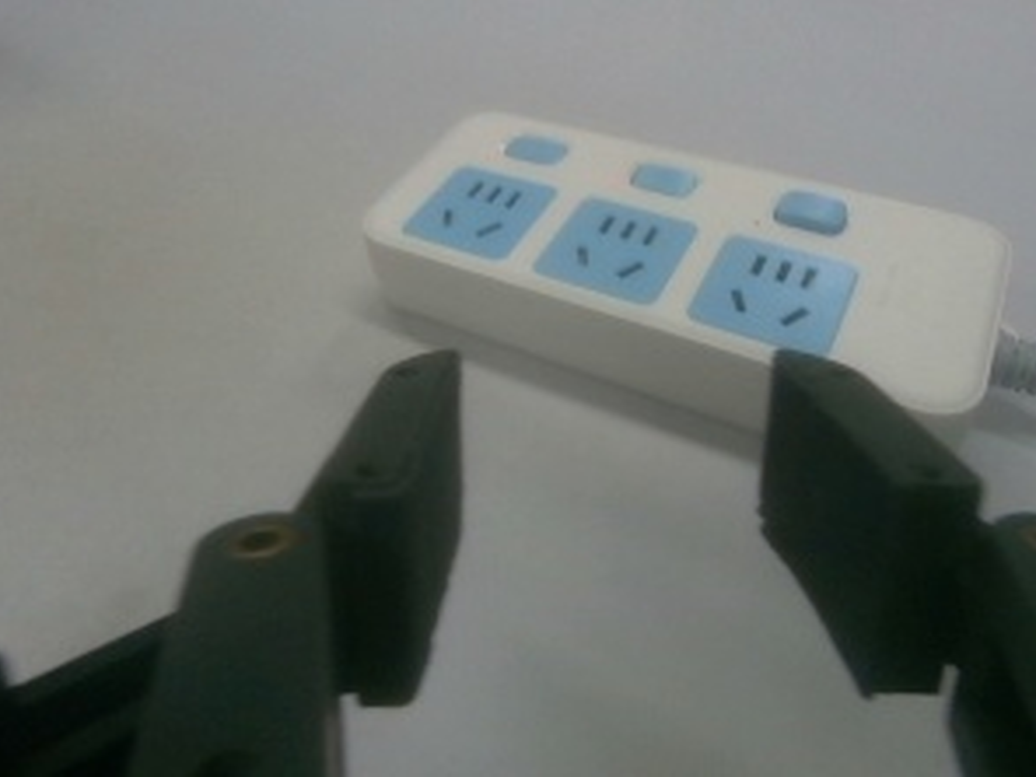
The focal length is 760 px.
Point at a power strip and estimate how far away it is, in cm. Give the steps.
Pixel: (649, 260)
Endpoints: (371, 213), (993, 351)
Apparent span = sqrt((993 - 371)**2 + (351 - 213)**2) = 637 px
Real span ~ 16.3 cm
Depth = focal length * real span / apparent span = 760 * 16.3 / 637 = 19.4 cm
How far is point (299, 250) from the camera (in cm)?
25.5
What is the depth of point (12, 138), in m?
0.32
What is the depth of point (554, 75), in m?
0.32
